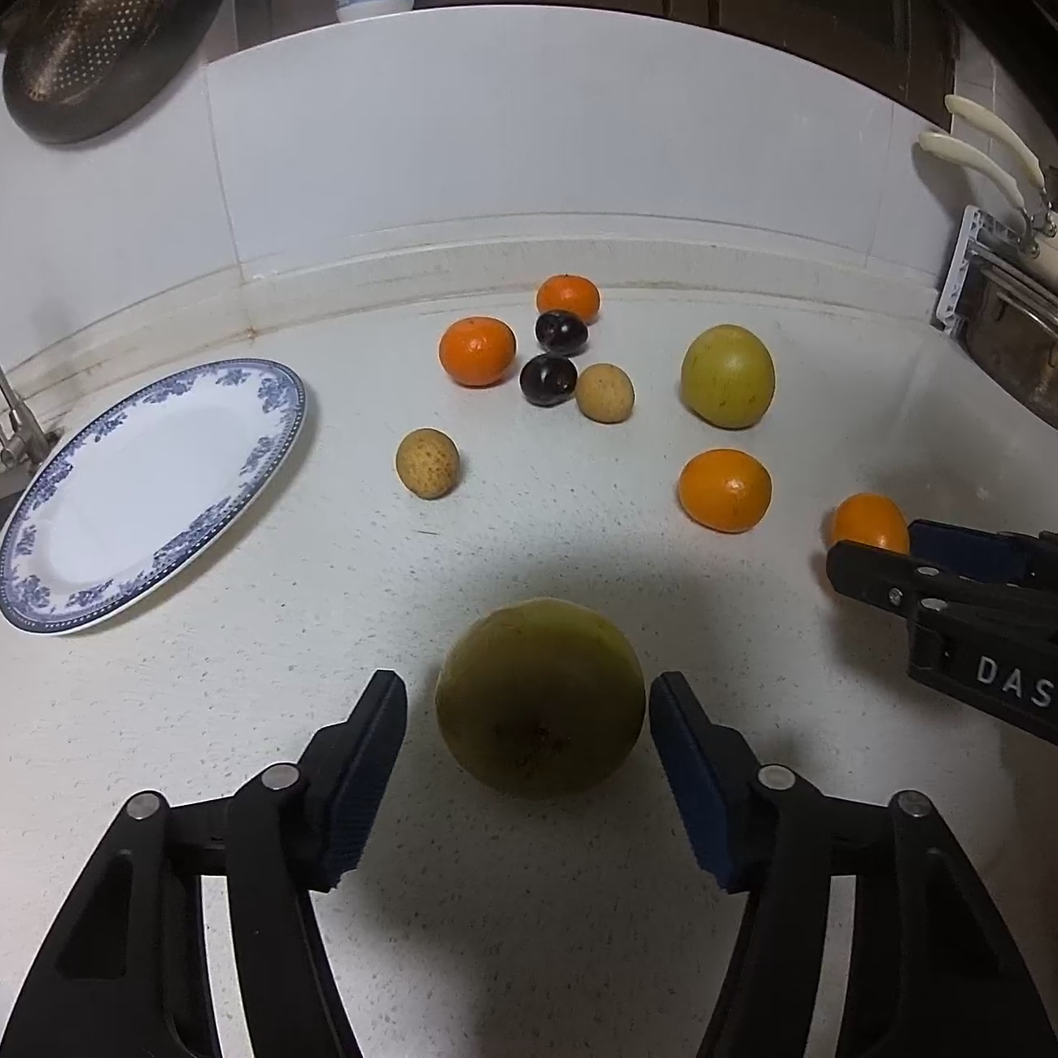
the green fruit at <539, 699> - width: 4.7 cm
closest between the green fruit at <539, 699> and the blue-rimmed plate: the green fruit
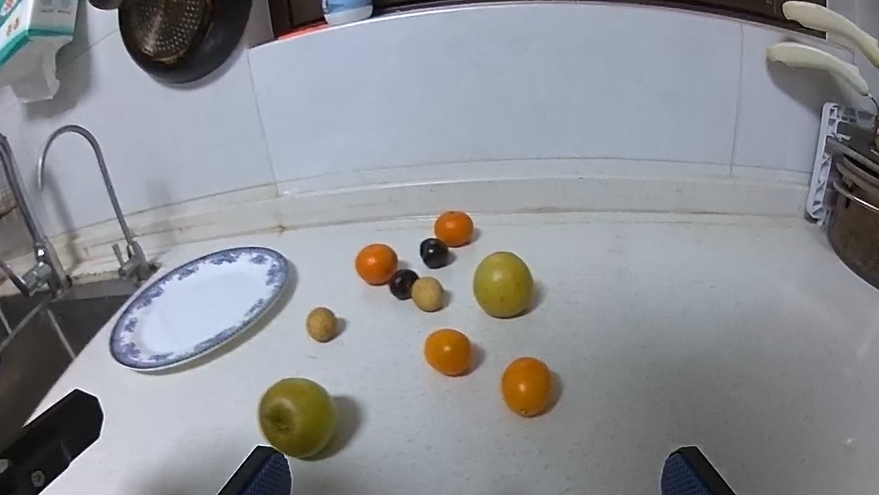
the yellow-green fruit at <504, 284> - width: 4.6 cm
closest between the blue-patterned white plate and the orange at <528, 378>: the orange
